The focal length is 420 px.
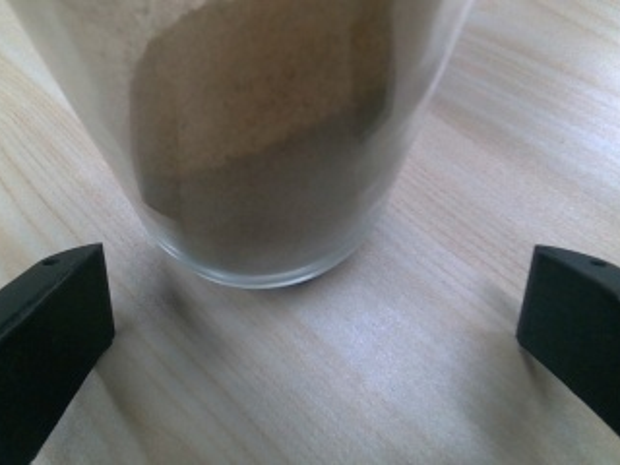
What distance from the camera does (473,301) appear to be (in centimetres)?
14.6

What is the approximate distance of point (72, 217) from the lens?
0.486 ft

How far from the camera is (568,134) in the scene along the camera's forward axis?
185mm

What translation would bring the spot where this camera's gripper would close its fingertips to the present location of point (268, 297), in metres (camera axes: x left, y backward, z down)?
(0.014, -0.028, 0.015)

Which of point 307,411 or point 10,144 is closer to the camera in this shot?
point 307,411

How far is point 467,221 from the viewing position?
0.160 m

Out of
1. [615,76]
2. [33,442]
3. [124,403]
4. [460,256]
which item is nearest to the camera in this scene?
[33,442]

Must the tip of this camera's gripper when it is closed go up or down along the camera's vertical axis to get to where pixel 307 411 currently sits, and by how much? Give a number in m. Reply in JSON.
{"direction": "down", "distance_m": 0.046}

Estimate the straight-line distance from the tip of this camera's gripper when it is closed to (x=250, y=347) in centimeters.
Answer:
4.0

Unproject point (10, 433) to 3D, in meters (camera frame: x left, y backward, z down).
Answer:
(0.046, -0.061, 0.031)

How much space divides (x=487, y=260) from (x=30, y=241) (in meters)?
0.162

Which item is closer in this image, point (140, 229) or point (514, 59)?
point (140, 229)

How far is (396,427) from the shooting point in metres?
0.124

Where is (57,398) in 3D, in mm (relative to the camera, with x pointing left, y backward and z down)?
(47, -74, 31)

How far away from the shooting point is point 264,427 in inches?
4.77

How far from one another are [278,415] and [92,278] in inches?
2.69

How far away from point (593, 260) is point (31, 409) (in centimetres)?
10.5

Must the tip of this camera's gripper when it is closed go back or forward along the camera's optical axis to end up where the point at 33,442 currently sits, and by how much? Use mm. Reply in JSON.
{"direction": "back", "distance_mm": 45}

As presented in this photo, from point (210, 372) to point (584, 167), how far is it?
0.164 m

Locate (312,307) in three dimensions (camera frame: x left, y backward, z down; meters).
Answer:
(-0.001, -0.140, 0.025)

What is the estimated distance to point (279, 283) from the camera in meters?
0.133

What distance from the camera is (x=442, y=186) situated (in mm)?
167

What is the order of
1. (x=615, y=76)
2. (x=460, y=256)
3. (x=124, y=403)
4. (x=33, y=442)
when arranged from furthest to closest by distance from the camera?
1. (x=615, y=76)
2. (x=460, y=256)
3. (x=124, y=403)
4. (x=33, y=442)

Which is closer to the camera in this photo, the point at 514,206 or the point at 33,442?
the point at 33,442

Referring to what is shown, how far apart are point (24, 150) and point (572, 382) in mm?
193

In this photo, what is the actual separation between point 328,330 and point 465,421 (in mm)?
47

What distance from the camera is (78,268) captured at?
81mm
